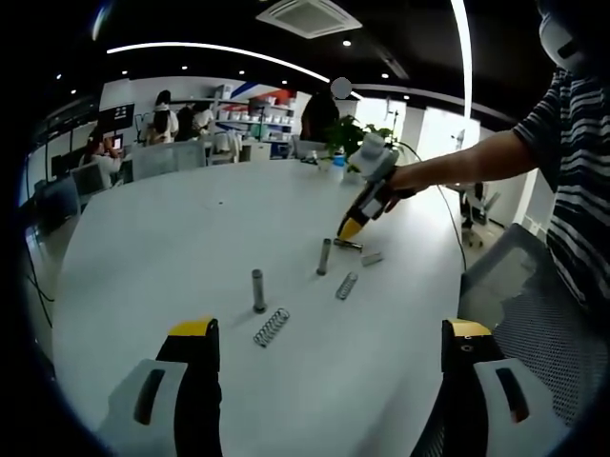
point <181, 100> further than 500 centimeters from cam Nope
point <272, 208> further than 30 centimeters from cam Yep
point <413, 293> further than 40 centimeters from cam Nope
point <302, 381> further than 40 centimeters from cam Nope
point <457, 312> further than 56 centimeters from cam Nope
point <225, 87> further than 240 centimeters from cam Yep
